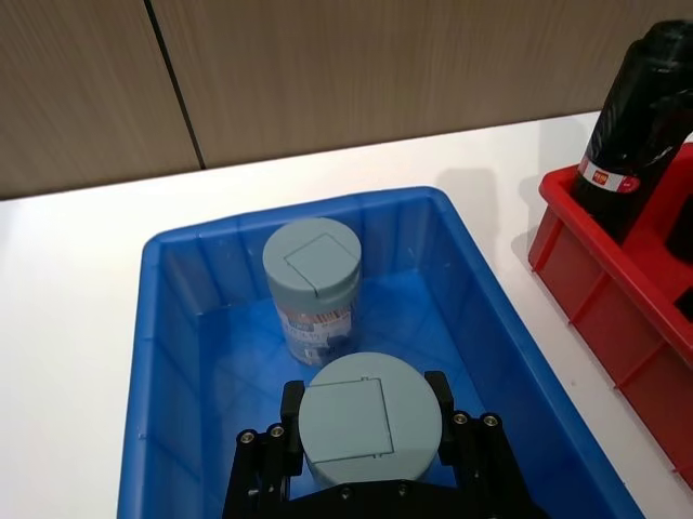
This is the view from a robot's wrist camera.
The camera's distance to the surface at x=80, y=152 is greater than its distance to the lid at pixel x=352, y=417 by 19.2 cm.
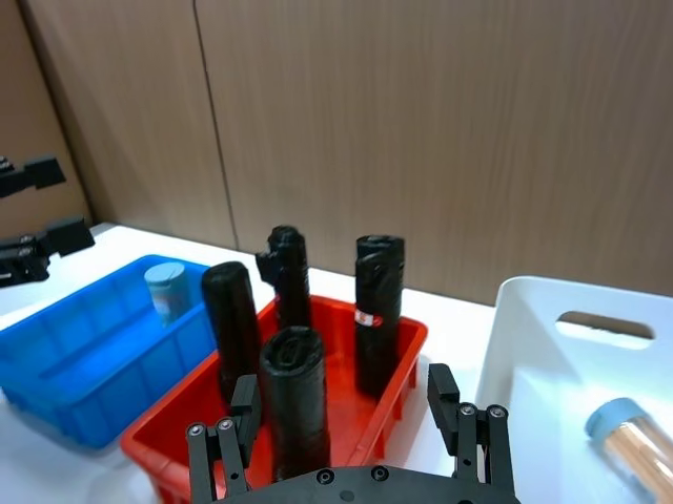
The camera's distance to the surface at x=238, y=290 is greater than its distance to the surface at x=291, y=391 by 9.9 cm.
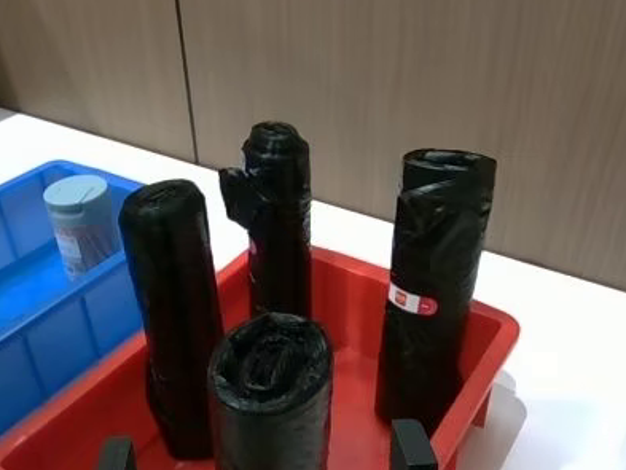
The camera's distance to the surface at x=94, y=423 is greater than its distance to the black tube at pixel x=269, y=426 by 13.5 cm.
